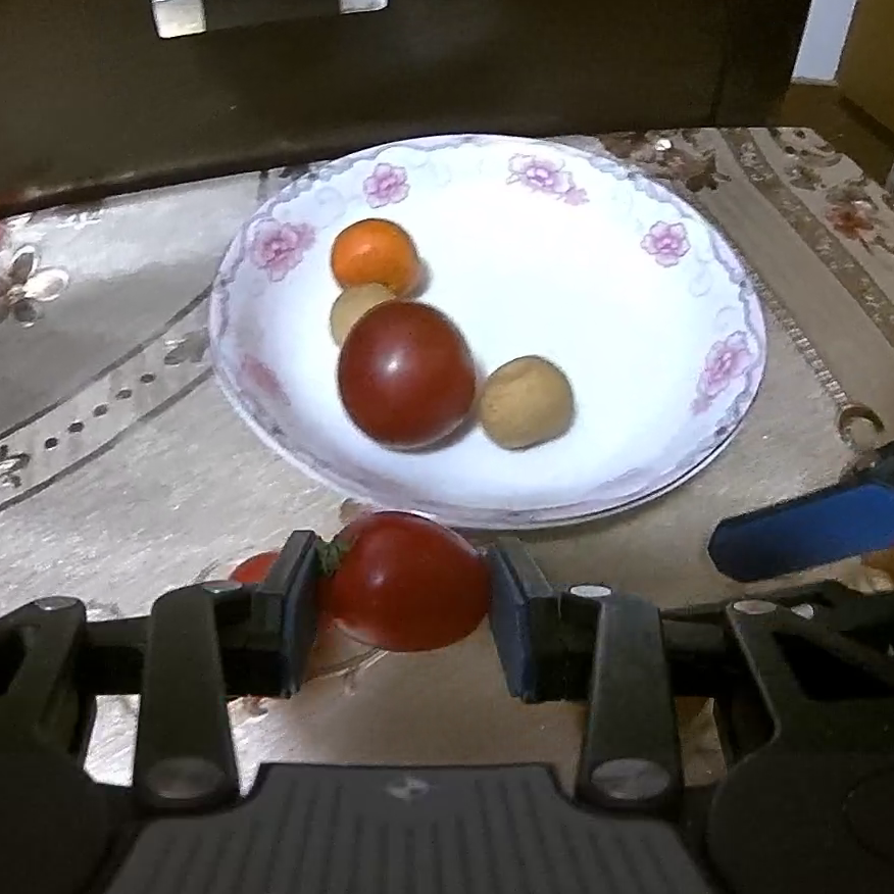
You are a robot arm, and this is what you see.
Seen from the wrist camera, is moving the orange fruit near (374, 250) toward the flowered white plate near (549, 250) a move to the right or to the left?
right
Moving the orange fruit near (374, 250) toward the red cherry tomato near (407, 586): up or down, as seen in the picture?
down
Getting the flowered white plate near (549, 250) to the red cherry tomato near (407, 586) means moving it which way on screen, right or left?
left
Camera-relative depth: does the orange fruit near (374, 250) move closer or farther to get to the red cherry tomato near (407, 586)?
closer
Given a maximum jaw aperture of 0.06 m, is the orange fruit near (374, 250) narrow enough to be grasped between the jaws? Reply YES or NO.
YES
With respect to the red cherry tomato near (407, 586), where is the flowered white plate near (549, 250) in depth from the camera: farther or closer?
farther
